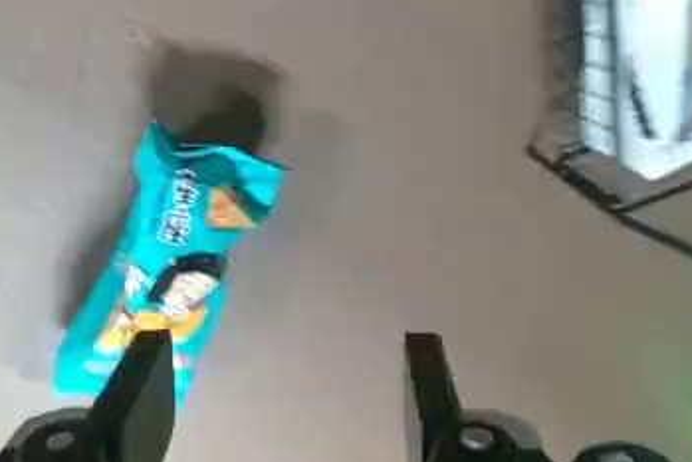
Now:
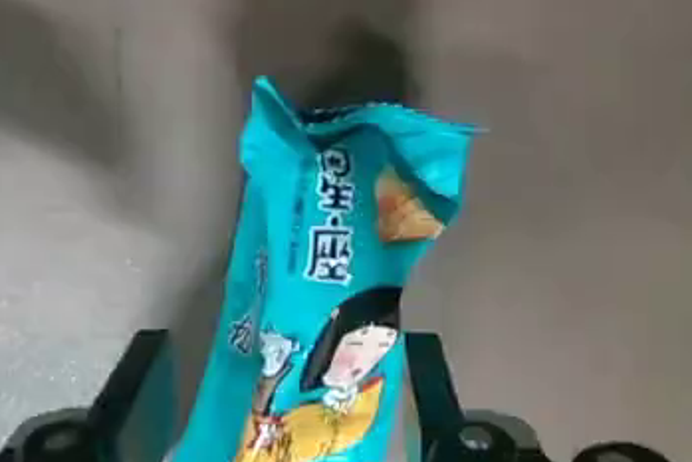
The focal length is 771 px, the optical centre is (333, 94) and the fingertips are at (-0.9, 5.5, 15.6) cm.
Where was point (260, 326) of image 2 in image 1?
[128, 261]
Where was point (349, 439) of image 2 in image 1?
[177, 336]
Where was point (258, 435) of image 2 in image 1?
[117, 321]
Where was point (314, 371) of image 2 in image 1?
[155, 292]
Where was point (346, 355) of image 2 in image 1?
[178, 287]
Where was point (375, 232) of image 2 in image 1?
[206, 220]
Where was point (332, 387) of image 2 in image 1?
[168, 303]
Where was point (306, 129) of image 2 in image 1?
[174, 154]
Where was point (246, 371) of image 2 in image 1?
[116, 284]
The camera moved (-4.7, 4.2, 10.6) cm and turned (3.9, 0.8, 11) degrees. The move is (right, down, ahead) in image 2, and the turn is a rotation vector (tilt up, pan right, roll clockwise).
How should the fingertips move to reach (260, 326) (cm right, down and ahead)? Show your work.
In image 1: (128, 261)
Lens distortion: small
With the camera's turn undone = (128, 261) rotated by (-3.9, -0.8, -11) degrees = (154, 355)
Shift in x = 154 - 260 = -106 px
Pixels from centre = 154 - 333 = -179 px
Depth = (focal length * move right - pixels from centre * move ahead) / shift = (771 * (-4.7) - (-179) * 10.6) / (-106) = (-3623.7 - (-1897.4)) / (-106) = -1726.3 / (-106) = 16.3 cm
Right of the camera = (x - centre x) * depth / focal length = (260 - 333) * 16.3 / 771 = -1.5 cm
Down from the camera = (y - centre y) * depth / focal length = (326 - 94) * 16.3 / 771 = 4.9 cm
From the fingertips = (right, down, depth) - fingertips = (-1.5, 4.9, 16.3) - (-0.9, 5.5, 15.6) = (-0.6, -0.6, 0.7) cm
Between the fingers? maybe
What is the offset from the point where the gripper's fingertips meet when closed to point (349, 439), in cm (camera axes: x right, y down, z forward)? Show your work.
In image 1: (177, 336)
Lens distortion: small
With the camera's turn undone = (177, 336) rotated by (-3.9, -0.8, -11) degrees = (217, 423)
Shift in x = 217 - 349 = -132 px
Pixels from centre = 217 - 333 = -116 px
Depth = (focal length * move right - pixels from centre * move ahead) / shift = (771 * (-4.7) - (-116) * 10.6) / (-132) = (-3623.7 - (-1229.6)) / (-132) = -2394.1 / (-132) = 18.1 cm
Right of the camera = (x - centre x) * depth / focal length = (349 - 333) * 18.1 / 771 = 0.4 cm
Down from the camera = (y - centre y) * depth / focal length = (439 - 94) * 18.1 / 771 = 8.1 cm
From the fingertips = (right, down, depth) - fingertips = (0.4, 8.1, 18.1) - (-0.9, 5.5, 15.6) = (1.3, 2.6, 2.5) cm
Between the fingers? no
